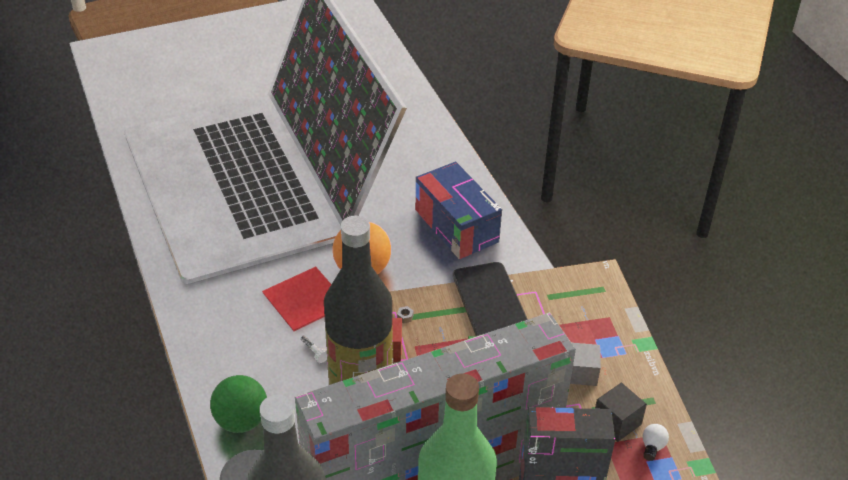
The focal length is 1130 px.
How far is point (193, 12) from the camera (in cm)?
250.8
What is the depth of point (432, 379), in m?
1.153
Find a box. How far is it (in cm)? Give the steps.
Pixel: (458, 209)
Edge pixels: (426, 173), (490, 245)
Apparent size = sqrt((490 - 426)^2 + (245 - 173)^2) = 96 px
Physical size ≈ 13.6 cm
Depth = focal length * physical size / apparent size = 1130 * 13.6 / 96 = 160.1 cm
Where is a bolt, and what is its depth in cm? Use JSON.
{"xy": [315, 349], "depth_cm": 142.9}
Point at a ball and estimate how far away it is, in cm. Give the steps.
Pixel: (237, 403)
Edge pixels: (230, 431), (244, 375)
Apparent size = sqrt((244 - 230)^2 + (431 - 375)^2) = 58 px
Physical size ≈ 6.7 cm
Depth = focal length * physical size / apparent size = 1130 * 6.7 / 58 = 130.5 cm
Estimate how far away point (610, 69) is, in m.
3.169
